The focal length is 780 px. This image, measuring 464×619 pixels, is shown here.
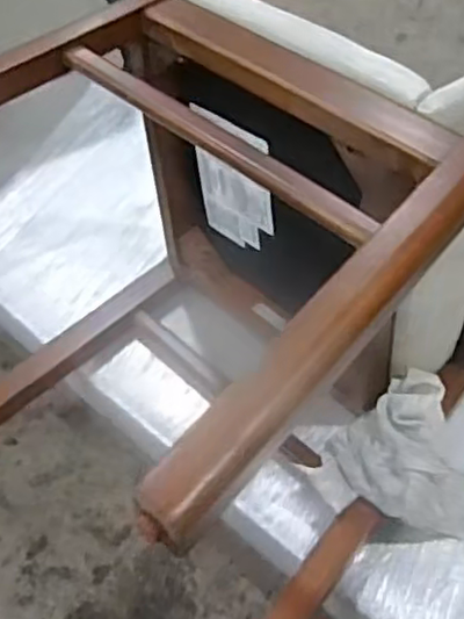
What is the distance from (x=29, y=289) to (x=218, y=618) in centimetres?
76.6

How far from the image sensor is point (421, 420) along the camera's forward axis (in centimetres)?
89.9

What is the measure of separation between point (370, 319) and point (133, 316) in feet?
2.00

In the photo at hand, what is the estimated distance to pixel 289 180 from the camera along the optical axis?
65.6 centimetres

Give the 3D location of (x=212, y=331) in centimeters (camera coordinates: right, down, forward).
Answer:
(-2.6, 3.0, 107.9)

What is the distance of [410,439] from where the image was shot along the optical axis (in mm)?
868

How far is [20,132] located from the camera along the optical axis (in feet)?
4.71

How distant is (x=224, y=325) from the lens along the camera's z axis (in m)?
1.08

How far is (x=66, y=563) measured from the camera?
1610mm

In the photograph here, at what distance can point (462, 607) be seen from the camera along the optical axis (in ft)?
2.70

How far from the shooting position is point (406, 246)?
1.863ft

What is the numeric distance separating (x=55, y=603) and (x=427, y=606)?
95.3 cm

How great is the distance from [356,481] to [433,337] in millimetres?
211

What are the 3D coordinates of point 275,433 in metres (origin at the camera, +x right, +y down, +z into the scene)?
(0.027, 0.075, 0.476)

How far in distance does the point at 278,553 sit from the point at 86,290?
47.5cm

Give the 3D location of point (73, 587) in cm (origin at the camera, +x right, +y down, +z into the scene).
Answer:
(-31.6, 55.2, 157.7)

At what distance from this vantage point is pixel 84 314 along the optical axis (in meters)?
1.11

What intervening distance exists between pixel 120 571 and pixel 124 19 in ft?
3.77
